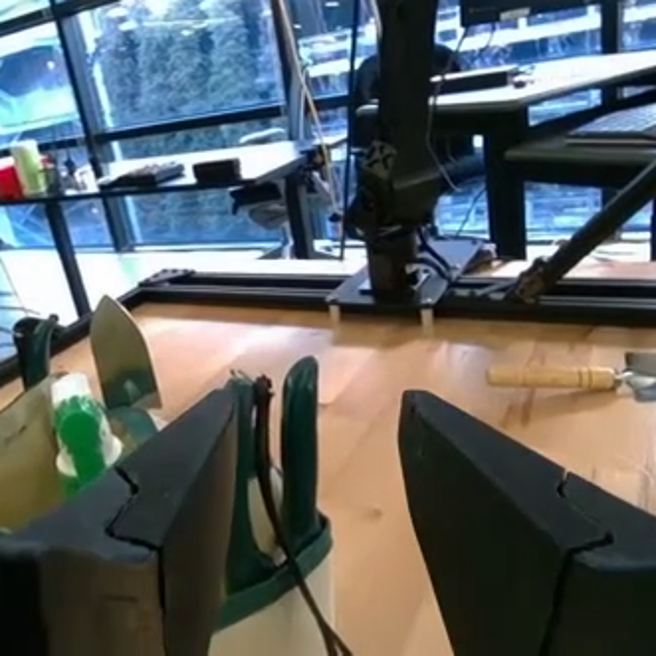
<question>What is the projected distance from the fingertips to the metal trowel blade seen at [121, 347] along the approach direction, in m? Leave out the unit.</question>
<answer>0.21</answer>
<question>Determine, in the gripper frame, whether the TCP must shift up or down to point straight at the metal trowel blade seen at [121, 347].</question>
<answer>down</answer>
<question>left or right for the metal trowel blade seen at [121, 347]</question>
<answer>left</answer>
